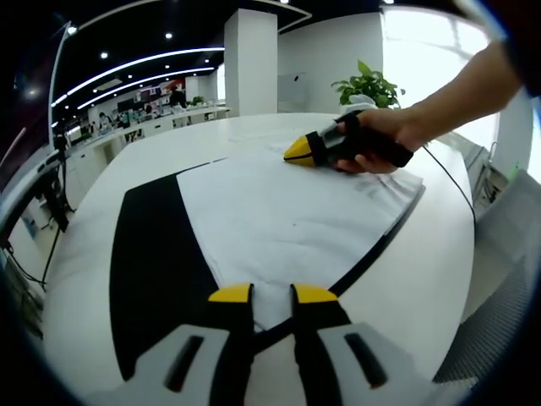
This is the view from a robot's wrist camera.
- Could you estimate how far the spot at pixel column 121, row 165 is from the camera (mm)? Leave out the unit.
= 397
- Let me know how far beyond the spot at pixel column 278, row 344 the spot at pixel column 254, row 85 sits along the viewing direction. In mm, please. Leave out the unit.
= 2309
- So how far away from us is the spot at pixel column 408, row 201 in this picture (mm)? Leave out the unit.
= 199
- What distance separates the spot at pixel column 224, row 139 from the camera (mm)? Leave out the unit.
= 500
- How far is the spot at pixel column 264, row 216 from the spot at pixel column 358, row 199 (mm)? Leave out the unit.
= 121
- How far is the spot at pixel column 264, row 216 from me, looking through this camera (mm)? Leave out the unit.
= 189
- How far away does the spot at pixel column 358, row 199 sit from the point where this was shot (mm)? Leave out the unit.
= 207
